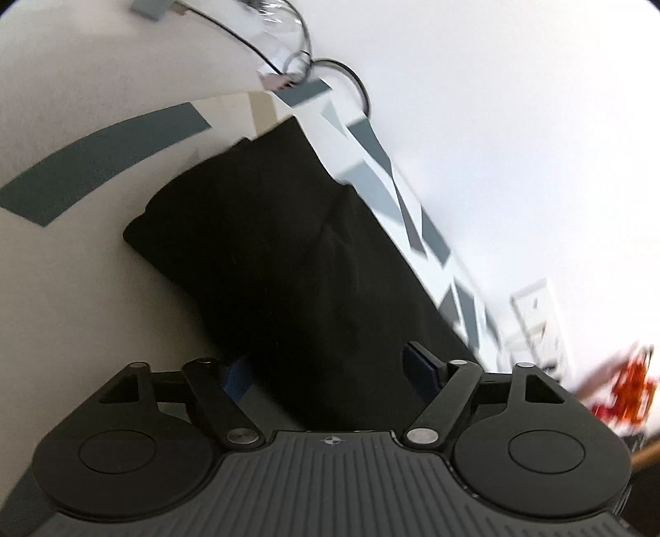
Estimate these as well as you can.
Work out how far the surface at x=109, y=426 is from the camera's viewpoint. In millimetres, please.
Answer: 54 millimetres.
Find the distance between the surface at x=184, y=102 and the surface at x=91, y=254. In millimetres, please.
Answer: 130 millimetres.
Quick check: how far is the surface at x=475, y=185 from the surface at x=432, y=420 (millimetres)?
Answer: 525 millimetres.
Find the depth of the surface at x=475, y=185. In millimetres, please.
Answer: 494 millimetres.
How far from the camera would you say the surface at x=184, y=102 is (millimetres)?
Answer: 169 millimetres.
